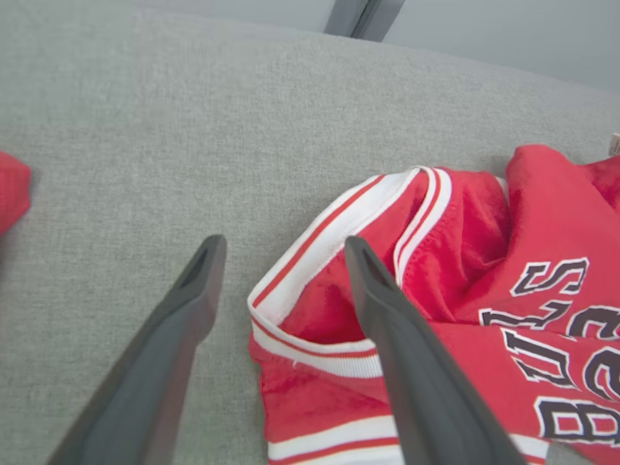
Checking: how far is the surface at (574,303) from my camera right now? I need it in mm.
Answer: Roughly 205 mm.
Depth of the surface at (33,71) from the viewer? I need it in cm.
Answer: 19.1 cm from the camera.
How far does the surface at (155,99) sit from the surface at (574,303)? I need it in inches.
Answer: Best guess: 11.9 in.
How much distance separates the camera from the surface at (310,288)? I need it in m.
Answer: Estimated at 0.144 m.
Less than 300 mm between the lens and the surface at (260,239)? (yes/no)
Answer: yes
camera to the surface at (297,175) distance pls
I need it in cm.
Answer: Somewhere near 20.7 cm.
